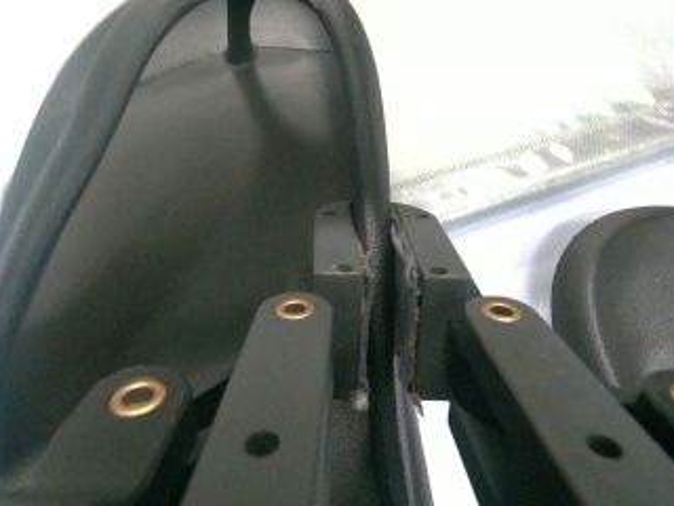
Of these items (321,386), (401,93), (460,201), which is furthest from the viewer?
(401,93)

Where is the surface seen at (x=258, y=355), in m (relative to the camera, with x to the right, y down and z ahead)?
(-0.011, 0.015, 0.066)

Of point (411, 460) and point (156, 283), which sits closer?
point (411, 460)

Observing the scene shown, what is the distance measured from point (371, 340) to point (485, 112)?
145 mm

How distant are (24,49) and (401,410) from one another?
0.244 metres

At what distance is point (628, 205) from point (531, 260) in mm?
51

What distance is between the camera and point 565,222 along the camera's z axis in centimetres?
17.2

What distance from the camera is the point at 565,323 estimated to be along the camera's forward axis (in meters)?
0.136

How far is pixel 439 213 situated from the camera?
0.548 ft

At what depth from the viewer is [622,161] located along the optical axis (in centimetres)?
18.4

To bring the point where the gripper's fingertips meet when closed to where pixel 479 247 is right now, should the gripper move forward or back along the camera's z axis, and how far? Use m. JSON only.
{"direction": "forward", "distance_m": 0.057}

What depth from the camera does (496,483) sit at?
63 millimetres

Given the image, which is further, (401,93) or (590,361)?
(401,93)

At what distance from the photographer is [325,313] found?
75 mm

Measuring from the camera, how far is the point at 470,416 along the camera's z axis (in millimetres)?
73

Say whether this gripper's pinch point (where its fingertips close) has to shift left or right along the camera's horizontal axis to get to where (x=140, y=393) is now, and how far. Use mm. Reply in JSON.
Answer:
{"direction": "left", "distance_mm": 32}

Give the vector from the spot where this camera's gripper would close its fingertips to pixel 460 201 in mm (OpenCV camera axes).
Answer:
(40, -15, 63)

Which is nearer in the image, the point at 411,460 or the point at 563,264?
the point at 411,460

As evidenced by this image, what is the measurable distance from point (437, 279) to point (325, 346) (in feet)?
0.082

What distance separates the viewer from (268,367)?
63 mm

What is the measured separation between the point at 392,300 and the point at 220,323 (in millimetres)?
59

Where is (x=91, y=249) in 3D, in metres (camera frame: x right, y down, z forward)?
(-0.080, -0.001, 0.150)

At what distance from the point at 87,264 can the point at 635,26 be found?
28.0 centimetres

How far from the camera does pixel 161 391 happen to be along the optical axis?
0.060 metres

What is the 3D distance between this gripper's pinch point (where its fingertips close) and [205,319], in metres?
0.056

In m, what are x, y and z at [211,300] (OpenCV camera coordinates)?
(-0.037, 0.014, 0.136)

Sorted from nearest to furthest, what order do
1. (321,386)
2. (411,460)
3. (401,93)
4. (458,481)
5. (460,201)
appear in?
(321,386) → (411,460) → (458,481) → (460,201) → (401,93)
